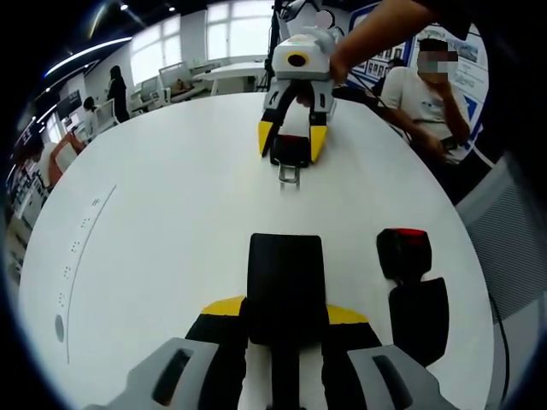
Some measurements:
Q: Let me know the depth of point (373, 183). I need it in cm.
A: Roughly 21.2 cm
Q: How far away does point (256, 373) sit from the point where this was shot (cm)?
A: Roughly 8.9 cm
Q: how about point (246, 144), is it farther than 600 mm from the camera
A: No
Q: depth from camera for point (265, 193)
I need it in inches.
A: Roughly 7.5 in
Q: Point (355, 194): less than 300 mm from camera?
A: Yes
